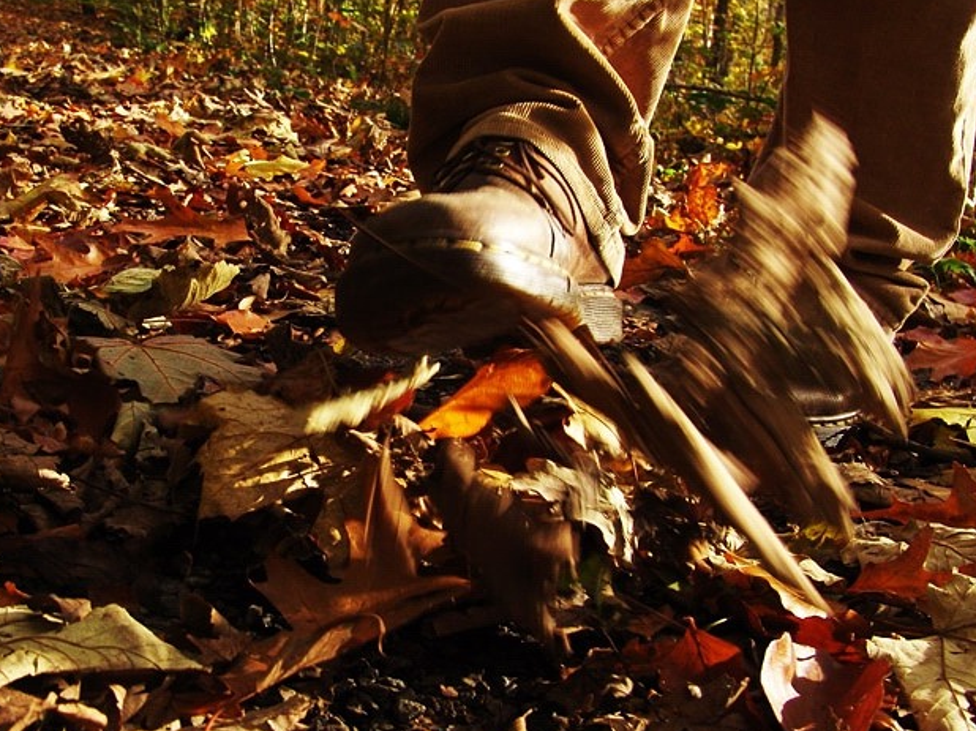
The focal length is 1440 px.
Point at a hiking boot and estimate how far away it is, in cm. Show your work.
Position in the image: (477, 258)
Edges: (335, 299), (585, 229)
Size in the image = sqrt((585 - 335)^2 + (299 - 229)^2) = 260 px
Actual size: about 14.8 cm
Distance = focal length * actual size / size in the image = 1440 * 14.8 / 260 = 82.0 cm
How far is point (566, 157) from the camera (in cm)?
94.0
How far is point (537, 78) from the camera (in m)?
0.975
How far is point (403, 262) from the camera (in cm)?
80.5
